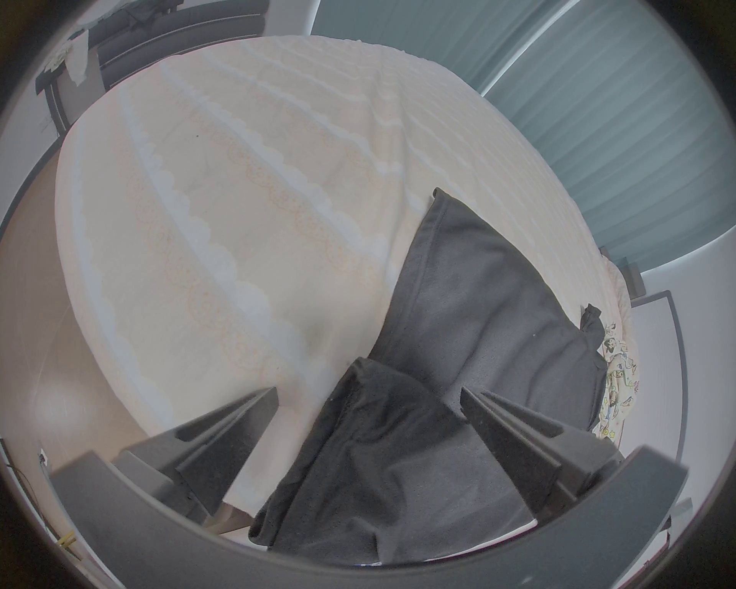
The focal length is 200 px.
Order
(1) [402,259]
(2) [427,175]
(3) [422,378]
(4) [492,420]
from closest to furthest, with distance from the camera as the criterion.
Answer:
1. (4) [492,420]
2. (3) [422,378]
3. (1) [402,259]
4. (2) [427,175]

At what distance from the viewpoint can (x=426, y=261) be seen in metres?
0.137

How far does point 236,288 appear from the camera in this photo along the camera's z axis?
0.095 m

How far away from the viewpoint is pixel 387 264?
130mm

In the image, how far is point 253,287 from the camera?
0.099m

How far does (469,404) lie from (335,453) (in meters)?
0.070

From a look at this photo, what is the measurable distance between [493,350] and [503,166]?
0.381 metres

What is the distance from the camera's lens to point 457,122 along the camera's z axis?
28.8 cm

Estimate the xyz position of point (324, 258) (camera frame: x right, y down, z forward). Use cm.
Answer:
(-2.6, -2.2, 11.8)

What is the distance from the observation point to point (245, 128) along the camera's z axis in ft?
0.404

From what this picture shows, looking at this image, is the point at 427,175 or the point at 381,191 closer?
the point at 381,191

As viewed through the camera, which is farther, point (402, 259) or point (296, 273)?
point (402, 259)

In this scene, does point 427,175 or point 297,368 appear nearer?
point 297,368

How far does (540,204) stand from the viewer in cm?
33.7

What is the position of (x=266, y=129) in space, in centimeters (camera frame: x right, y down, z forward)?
(-8.7, -14.4, 13.1)

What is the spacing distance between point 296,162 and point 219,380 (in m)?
0.155

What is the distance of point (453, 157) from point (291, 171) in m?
0.217

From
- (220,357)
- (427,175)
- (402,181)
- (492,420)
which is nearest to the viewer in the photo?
(492,420)

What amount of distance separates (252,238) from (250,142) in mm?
95

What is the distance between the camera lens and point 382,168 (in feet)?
0.519

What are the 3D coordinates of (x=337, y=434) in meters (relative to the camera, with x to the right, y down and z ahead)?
(-0.015, 0.071, 0.087)

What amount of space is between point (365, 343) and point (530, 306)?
0.191 metres

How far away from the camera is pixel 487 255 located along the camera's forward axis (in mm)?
165
